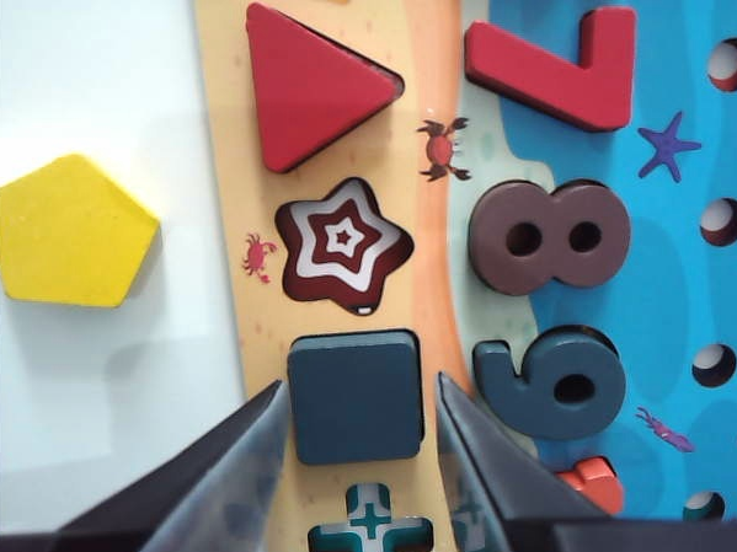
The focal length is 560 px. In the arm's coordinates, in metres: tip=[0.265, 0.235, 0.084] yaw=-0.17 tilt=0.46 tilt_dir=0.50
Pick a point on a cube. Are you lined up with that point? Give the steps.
Cube: pixel (356, 396)
Going straight down, the gripper lands at: (359, 392)
Gap right in the image ≈ 0.000 m
Gap up in the image ≈ -0.001 m
Image right, in the arm's axes = (cos(yaw), sin(yaw)) = (cos(-0.17), sin(-0.17)) = (0.986, -0.169)
Image up, in the arm's axes = (-sin(yaw), cos(yaw)) = (0.169, 0.986)
Move = gap right · image right + gap up · image up = 0.000 · (0.986, -0.169) + (-0.001) · (0.169, 0.986) = (0.000, -0.001) m
Goal = tip + move = (0.265, 0.235) + (0.000, -0.001) = (0.265, 0.234) m
Distance to move = √(0.000² + (-0.001)²) = 0.001 m
Lined up (within 0.02 m)? 0.001 < 0.02, so yes
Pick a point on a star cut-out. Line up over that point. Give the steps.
Star cut-out: pixel (343, 239)
Going straight down, the gripper lands at: (359, 392)
Gap right in the image ≈ -0.001 m
Gap up in the image ≈ 0.036 m
Image right, in the arm's axes = (cos(yaw), sin(yaw)) = (cos(-0.17), sin(-0.17)) = (0.986, -0.169)
Image up, in the arm's axes = (-sin(yaw), cos(yaw)) = (0.169, 0.986)
Move = gap right · image right + gap up · image up = -0.001 · (0.986, -0.169) + 0.036 · (0.169, 0.986) = (0.005, 0.036) m
Goal = tip + move = (0.265, 0.235) + (0.005, 0.036) = (0.270, 0.271) m
Distance to move = √(0.005² + 0.036²) = 0.036 m
Lined up already (within 0.02 m)? 0.036 ≥ 0.02, so no
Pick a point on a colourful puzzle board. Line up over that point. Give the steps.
Colourful puzzle board: pixel (233, 149)
Going straight down, the gripper lands at: (359, 392)
Gap right in the image ≈ -0.029 m
Gap up in the image ≈ 0.056 m
Image right, in the arm's axes = (cos(yaw), sin(yaw)) = (cos(-0.17), sin(-0.17)) = (0.986, -0.169)
Image up, in the arm's axes = (-sin(yaw), cos(yaw)) = (0.169, 0.986)
Move = gap right · image right + gap up · image up = -0.029 · (0.986, -0.169) + 0.056 · (0.169, 0.986) = (-0.019, 0.060) m
Goal = tip + move = (0.265, 0.235) + (-0.019, 0.060) = (0.246, 0.295) m
Distance to move = √((-0.019)² + 0.060²) = 0.063 m
Lined up already (within 0.02 m)? 0.063 ≥ 0.02, so no
